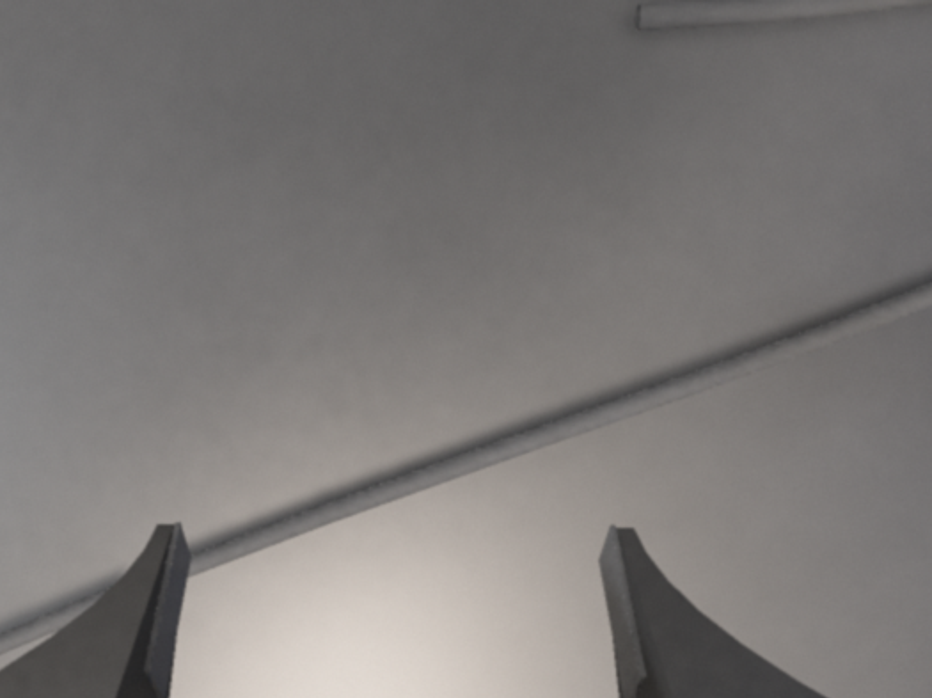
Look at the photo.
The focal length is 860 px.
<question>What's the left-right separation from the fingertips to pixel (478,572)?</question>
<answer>Right 28 millimetres.</answer>
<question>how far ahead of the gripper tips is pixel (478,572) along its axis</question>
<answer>Approximately 63 millimetres.</answer>
